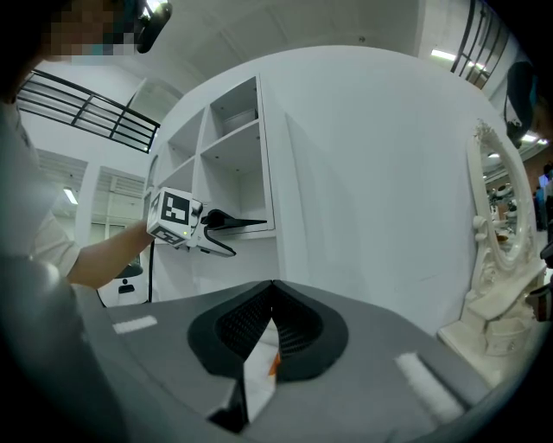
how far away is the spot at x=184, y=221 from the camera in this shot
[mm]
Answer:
I'd say 195 millimeters.
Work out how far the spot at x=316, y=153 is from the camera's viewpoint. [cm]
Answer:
About 49.0 centimeters.
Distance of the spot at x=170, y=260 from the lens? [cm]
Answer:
Close to 59.9 centimeters.
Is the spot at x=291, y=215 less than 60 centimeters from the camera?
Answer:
Yes.
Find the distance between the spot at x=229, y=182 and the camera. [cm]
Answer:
Maybe 55.8 centimeters.
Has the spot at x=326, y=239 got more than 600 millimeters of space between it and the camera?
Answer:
No.
